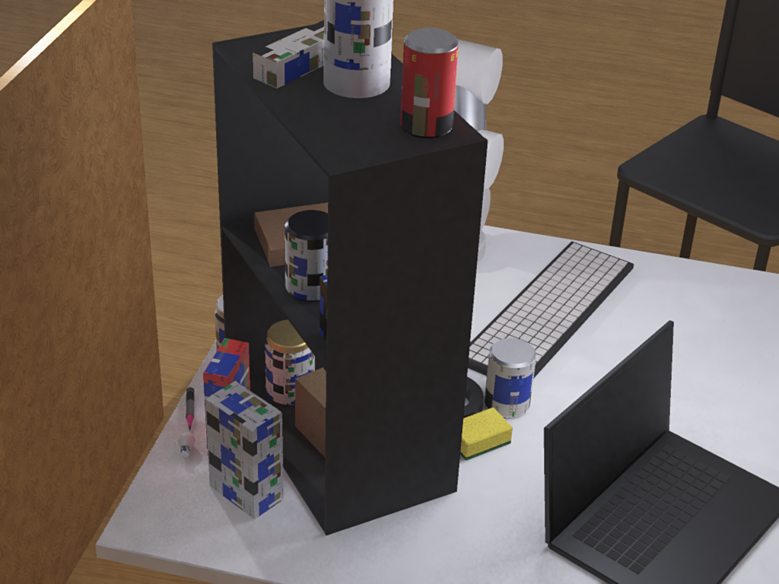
Q1. How much distance separates the camera from the spot at <482, 436>? [cm]
A1. 213 centimetres

Q2. Could you estimate how far the box located at <290, 57> is from the camera? [cm]
A2. 181 centimetres

Q3. Compute the depth of the marker located at <189, 406> in camera coordinates. [cm]
A3. 219 centimetres

Q4. Depth estimate for the can located at <428, 82>, please. [cm]
A4. 167 centimetres

Q5. the spot at <165, 414> vs the spot at <702, 244>, which is further away
A5. the spot at <702, 244>

Q6. Camera distance of the spot at <542, 352>? [cm]
A6. 233 centimetres

Q7. Please report the distance between the lens and the spot at <464, 184>. [cm]
A7. 175 centimetres

Q8. Using depth, how far is the box located at <290, 57> from the can located at <428, 82>? [cm]
A8. 23 centimetres

